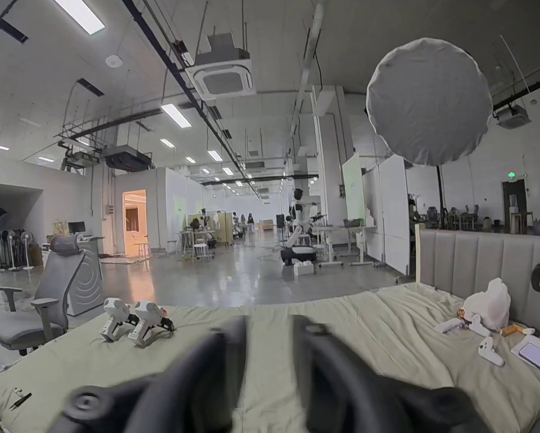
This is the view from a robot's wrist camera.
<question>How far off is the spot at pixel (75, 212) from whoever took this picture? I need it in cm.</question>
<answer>Somewhere near 541.9 cm.</answer>
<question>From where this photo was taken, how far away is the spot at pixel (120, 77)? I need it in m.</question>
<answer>The depth is 4.484 m.</answer>
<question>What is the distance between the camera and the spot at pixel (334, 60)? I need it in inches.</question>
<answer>It's roughly 188.4 in from the lens.</answer>
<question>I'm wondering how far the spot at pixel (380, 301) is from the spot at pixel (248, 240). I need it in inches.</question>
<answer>Around 265.4 in, point to point.</answer>
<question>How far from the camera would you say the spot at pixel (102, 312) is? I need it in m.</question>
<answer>Looks like 1.925 m.</answer>
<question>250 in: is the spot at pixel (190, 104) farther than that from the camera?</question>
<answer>No.</answer>
